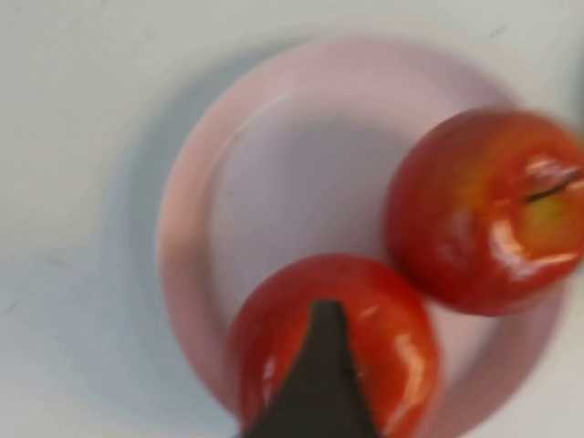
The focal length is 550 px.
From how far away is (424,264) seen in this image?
0.659ft

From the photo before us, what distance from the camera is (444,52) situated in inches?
10.32

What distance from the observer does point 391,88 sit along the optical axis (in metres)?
0.264

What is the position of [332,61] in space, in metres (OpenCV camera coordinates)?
(0.020, -0.076, 0.256)

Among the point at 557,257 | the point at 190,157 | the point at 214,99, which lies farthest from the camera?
the point at 214,99

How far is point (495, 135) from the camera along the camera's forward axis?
190 mm

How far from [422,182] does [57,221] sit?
0.166 meters

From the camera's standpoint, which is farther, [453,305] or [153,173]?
[153,173]

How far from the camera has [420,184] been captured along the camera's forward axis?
7.82 inches

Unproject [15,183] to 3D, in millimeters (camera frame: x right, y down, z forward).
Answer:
(-127, -20, 259)

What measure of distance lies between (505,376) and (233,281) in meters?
0.128

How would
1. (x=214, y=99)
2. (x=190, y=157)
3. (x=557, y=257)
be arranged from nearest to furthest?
(x=557, y=257)
(x=190, y=157)
(x=214, y=99)

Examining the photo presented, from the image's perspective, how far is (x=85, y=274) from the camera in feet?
0.833

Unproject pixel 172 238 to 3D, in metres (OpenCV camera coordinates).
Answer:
(-0.051, 0.005, 0.244)

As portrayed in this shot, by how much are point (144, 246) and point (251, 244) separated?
0.163 ft

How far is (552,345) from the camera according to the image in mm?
246

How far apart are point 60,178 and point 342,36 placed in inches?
5.74

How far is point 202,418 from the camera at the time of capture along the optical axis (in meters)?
0.245

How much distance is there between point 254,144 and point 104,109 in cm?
7.3

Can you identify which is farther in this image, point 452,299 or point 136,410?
point 136,410

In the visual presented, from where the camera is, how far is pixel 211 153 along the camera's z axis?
0.825 feet
